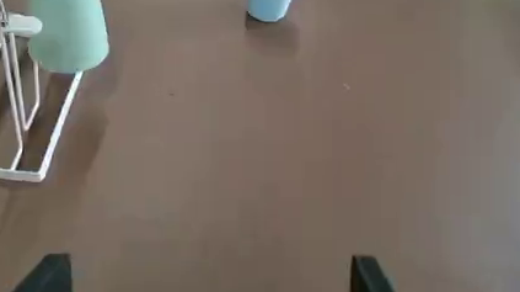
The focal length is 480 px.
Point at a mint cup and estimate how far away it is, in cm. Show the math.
Position in the image: (69, 15)
Edges: (37, 17), (103, 17)
Apparent size = 103 - 37 = 66 px
Real size ≈ 5.8 cm
Depth = focal length × real size / apparent size = 480 × 5.8 / 66 = 42.2 cm
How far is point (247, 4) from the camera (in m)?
0.68
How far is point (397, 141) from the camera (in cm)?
56.3
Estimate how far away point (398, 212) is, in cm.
49.6
